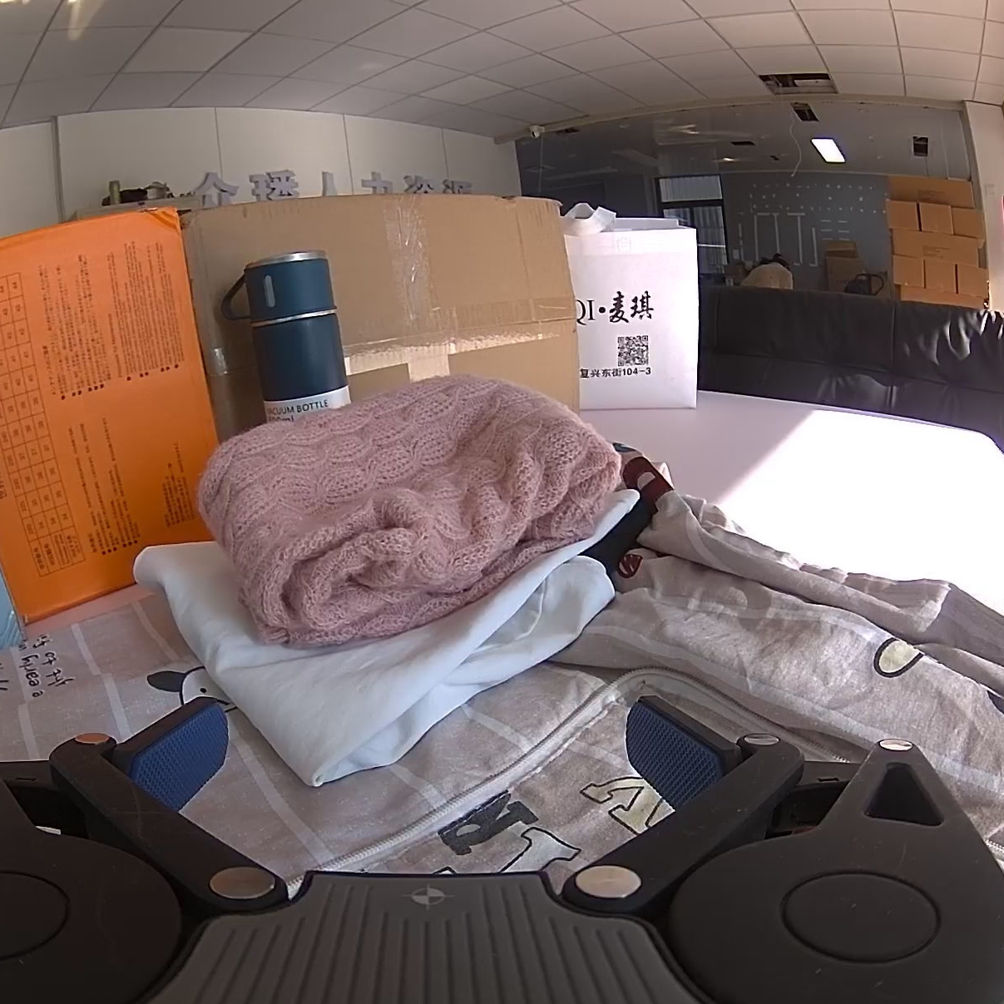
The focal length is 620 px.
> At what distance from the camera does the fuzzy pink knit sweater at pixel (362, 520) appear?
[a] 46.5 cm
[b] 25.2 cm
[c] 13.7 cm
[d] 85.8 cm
[b]
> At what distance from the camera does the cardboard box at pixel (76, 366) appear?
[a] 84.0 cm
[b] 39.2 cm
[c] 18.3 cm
[b]
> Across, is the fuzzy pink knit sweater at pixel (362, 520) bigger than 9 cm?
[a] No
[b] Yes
[b]
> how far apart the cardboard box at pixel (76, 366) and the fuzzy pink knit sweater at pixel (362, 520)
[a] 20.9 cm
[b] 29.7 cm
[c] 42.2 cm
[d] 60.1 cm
[b]
